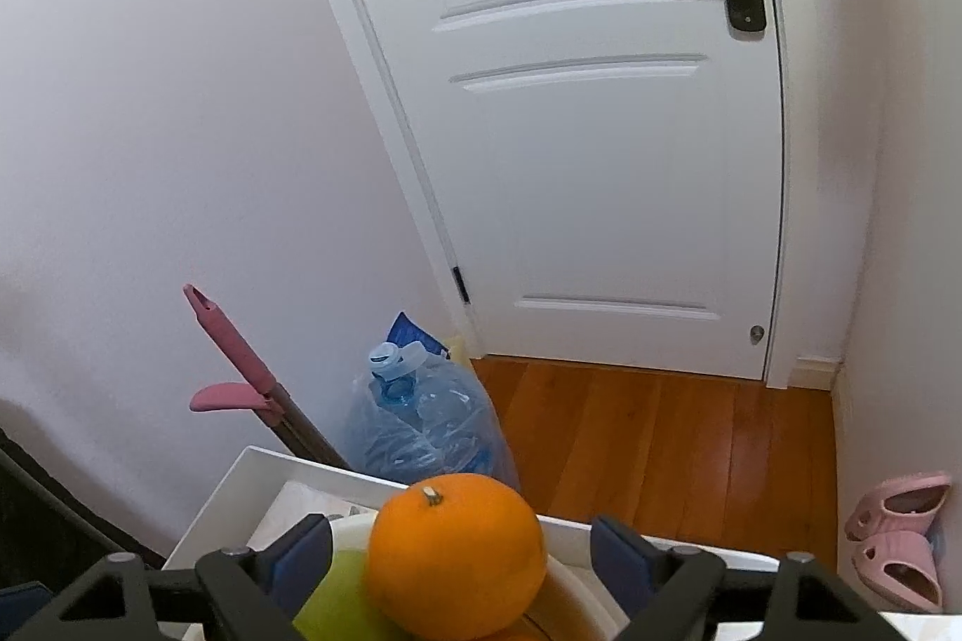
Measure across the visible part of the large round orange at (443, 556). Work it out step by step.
Real size ~ 5.2 cm
Edges: (368, 548), (545, 567)
Size in pixels = sqrt((545 - 368)**2 + (567 - 548)**2) = 178 px
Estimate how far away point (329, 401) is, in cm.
102.0
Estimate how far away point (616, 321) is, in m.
1.198
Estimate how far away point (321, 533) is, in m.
0.123
